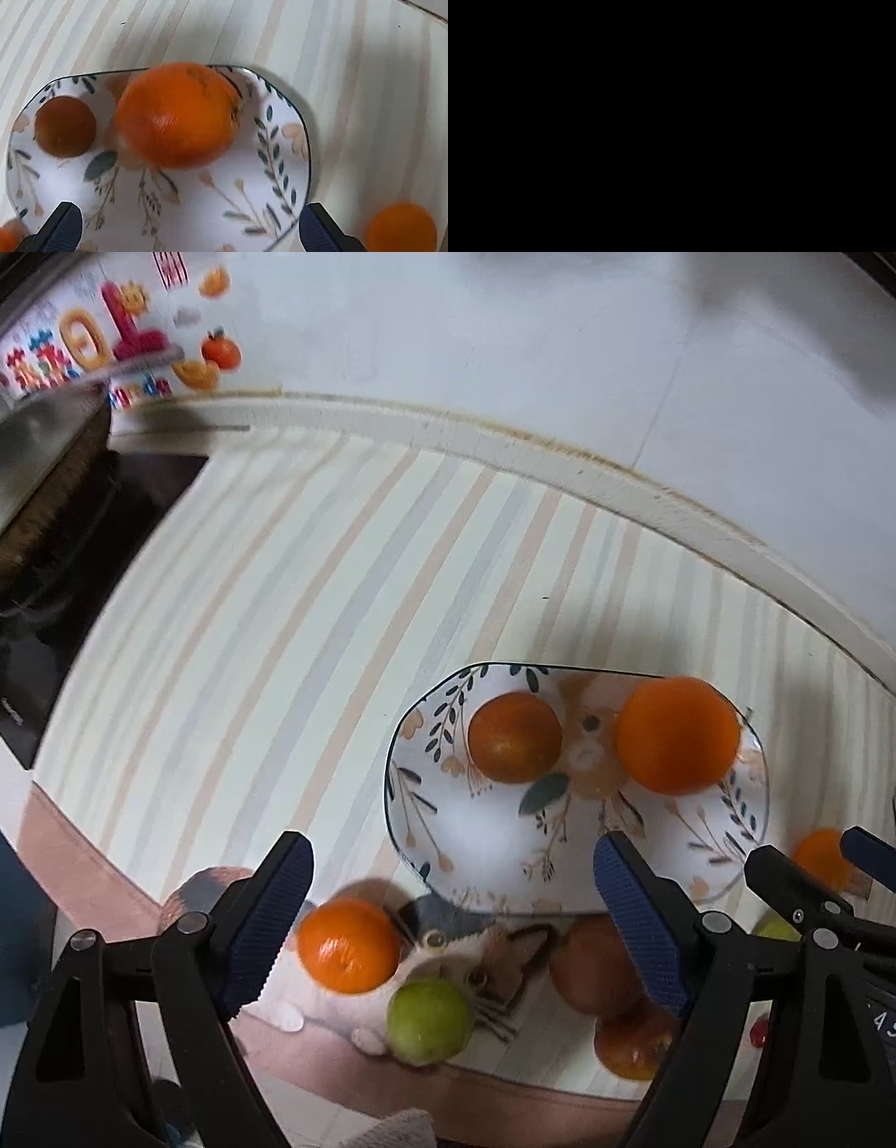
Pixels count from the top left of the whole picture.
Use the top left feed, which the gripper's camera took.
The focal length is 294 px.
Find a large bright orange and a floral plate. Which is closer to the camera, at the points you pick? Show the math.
Large bright orange: pixel (177, 114), depth ≈ 17.7 cm
Floral plate: pixel (263, 164), depth ≈ 22.8 cm
Compare the depths: 17.7 < 22.8
Answer: large bright orange
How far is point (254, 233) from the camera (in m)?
0.21
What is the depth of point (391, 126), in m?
0.22
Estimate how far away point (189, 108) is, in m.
0.18
